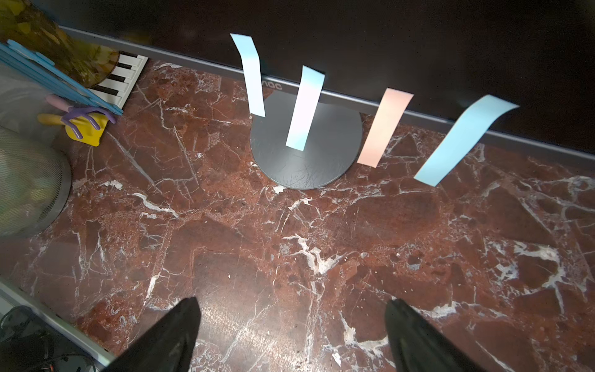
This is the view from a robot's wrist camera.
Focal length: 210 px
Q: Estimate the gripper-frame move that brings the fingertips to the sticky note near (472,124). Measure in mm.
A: right by 127 mm, up by 59 mm, forward by 89 mm
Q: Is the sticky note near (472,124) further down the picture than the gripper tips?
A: no
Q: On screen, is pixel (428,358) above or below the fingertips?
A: below
